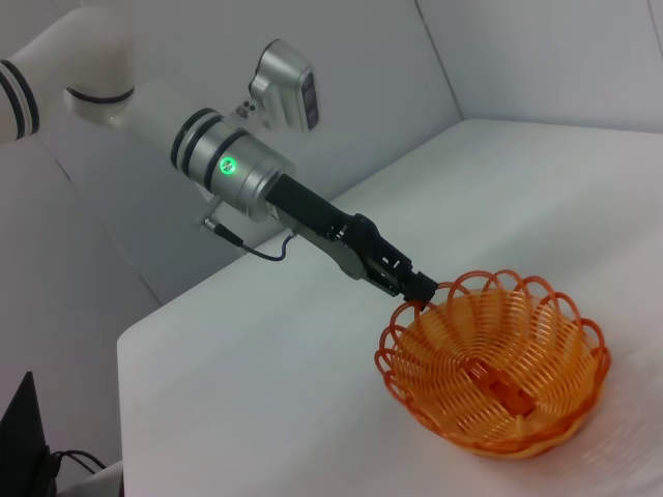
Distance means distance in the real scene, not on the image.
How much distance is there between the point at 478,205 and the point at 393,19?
0.393 metres

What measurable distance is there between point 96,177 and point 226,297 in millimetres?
468

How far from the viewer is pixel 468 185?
0.752 m

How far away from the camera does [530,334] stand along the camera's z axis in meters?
0.435

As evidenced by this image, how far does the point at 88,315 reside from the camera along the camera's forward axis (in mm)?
1199

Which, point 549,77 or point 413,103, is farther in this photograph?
point 413,103

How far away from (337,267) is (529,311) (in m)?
0.324

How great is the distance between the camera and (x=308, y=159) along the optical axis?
3.111ft

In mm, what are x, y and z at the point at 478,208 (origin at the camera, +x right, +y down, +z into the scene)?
(152, -45, 685)

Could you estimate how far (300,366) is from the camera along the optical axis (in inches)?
22.86

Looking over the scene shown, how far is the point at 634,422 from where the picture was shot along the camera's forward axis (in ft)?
1.169

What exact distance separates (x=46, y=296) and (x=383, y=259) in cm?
91.2

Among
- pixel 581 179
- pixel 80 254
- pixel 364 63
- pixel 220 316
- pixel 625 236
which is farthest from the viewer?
pixel 80 254

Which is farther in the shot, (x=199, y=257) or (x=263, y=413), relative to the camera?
(x=199, y=257)

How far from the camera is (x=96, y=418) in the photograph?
125.6 cm

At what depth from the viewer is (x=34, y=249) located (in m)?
1.138

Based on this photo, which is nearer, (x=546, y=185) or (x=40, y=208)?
(x=546, y=185)

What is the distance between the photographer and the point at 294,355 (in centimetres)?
60.3

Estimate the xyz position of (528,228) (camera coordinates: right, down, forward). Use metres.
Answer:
(0.180, -0.020, 0.596)

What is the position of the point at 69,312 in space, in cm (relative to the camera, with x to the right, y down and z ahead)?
(-50.4, 11.7, 118.7)

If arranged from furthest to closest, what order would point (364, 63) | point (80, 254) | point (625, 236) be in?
point (80, 254) → point (364, 63) → point (625, 236)

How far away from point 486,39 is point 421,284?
48.7 cm

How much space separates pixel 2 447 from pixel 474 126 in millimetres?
797
